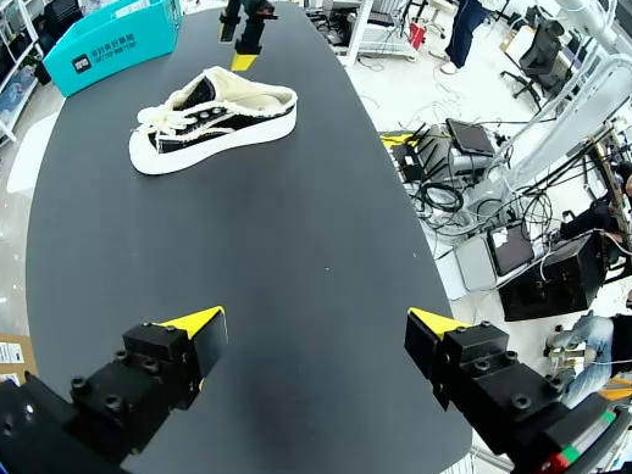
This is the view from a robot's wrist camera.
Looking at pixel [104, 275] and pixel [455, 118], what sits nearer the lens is pixel [104, 275].
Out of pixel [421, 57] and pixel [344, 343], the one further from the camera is pixel [421, 57].
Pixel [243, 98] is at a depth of thirty-two centimetres.
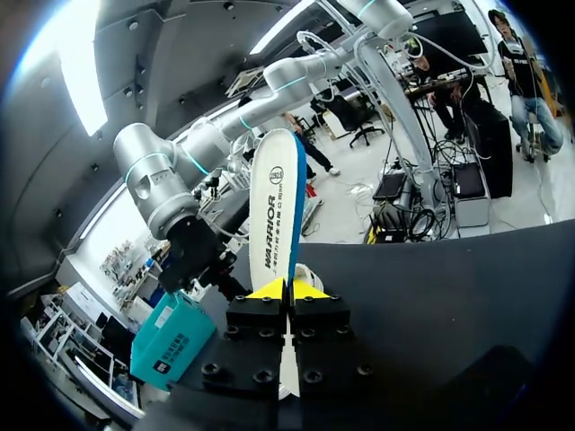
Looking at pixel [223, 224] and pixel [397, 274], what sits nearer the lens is pixel [397, 274].
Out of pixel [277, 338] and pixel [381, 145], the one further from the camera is pixel [381, 145].
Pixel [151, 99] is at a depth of two hundred twenty-four centimetres.
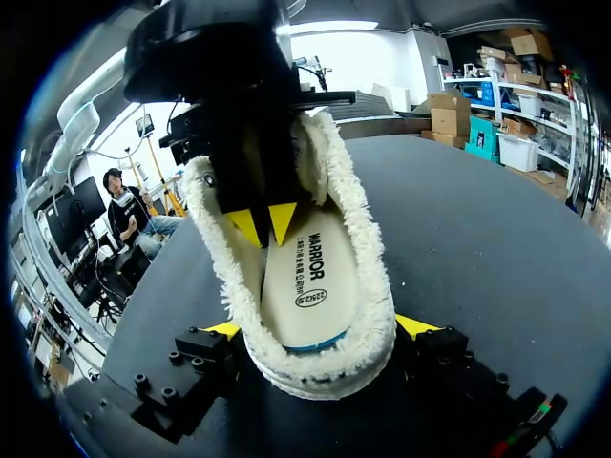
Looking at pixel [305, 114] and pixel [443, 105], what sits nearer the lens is pixel [305, 114].
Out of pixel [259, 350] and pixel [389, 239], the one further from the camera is pixel [389, 239].
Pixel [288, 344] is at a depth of eight centimetres.
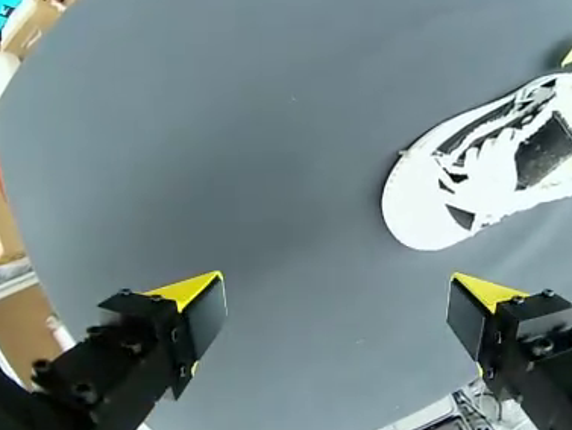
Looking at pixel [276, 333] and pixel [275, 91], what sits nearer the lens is pixel [275, 91].
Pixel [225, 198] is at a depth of thirty-one centimetres.
